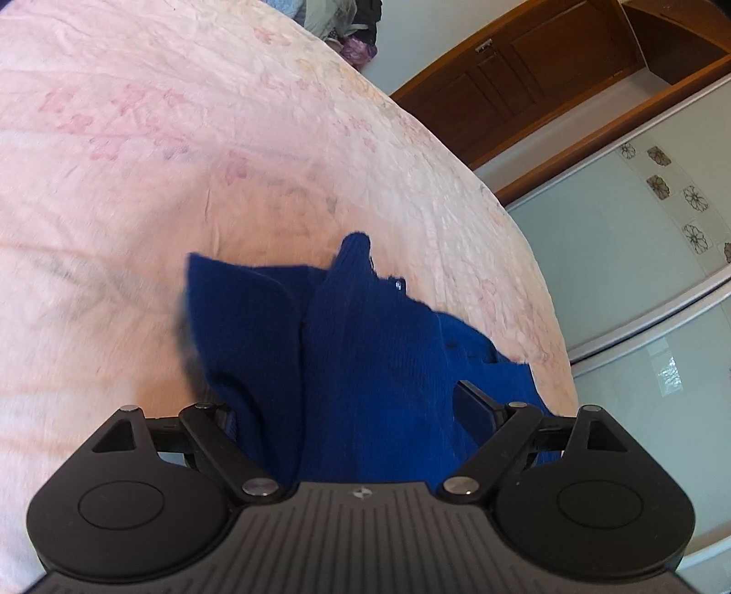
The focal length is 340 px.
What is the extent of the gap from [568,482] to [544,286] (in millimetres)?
829

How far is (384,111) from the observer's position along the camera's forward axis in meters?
0.46

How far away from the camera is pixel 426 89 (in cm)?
198.5

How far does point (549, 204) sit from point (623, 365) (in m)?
0.76

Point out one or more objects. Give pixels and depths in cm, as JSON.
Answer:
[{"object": "pale pink floral bedspread", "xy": [183, 160], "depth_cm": 16.1}]

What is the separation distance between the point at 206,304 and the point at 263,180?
10.9cm

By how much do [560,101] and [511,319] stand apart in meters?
2.49

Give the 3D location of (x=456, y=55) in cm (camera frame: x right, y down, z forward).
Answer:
(62.4, -162.3, 175.8)

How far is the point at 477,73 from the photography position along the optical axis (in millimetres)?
1849

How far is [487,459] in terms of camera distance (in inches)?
2.64

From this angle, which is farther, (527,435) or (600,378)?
(600,378)

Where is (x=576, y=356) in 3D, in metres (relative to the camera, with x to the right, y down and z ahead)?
(0.697, 0.173, 0.948)

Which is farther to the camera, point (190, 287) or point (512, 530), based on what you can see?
point (190, 287)

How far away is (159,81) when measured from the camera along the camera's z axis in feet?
0.54

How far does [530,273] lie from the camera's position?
685 millimetres

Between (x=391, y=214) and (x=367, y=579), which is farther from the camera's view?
(x=391, y=214)

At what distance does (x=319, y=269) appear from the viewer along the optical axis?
203 millimetres

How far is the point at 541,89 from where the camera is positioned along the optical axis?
1880 mm
